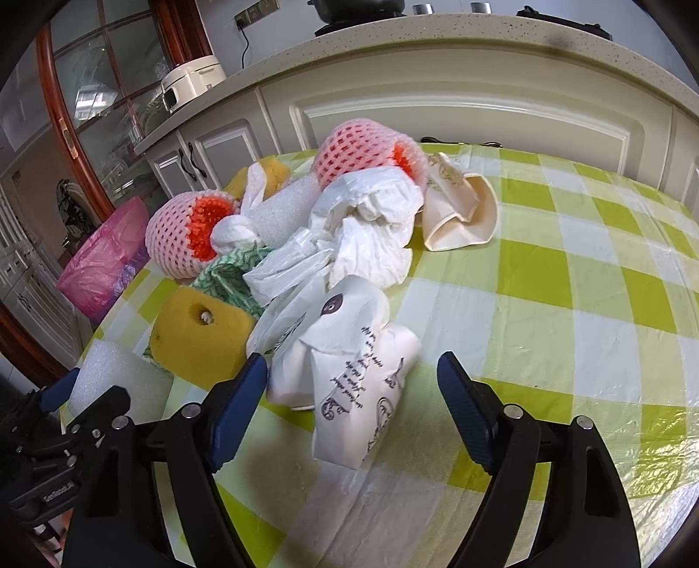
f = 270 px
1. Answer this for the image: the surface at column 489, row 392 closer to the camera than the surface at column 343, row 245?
Yes
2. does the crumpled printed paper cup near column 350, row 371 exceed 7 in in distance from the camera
No
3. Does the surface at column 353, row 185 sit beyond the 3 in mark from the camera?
Yes
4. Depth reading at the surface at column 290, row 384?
Around 4.1 in.
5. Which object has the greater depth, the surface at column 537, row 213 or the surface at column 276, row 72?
It would be the surface at column 276, row 72.
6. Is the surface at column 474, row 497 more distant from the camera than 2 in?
Yes
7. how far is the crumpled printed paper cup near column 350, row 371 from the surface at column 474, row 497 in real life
3.2 in
